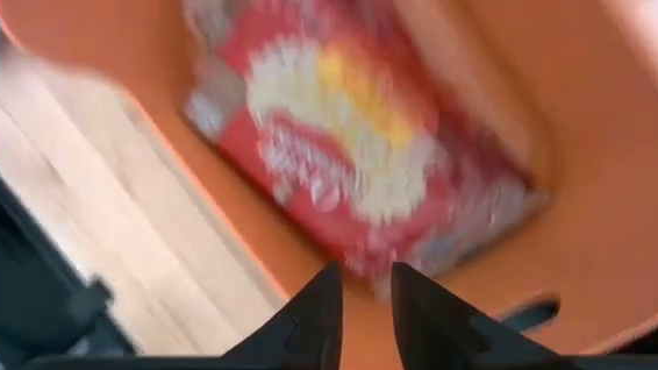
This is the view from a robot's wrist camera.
[INFO] the red bag at <350, 151> position wrt fingertips (mm; count right and up and forward as positive): (-3, 11, 121)
[INFO] the basket at <616, 232> distance (gripper tips) (mm): 130
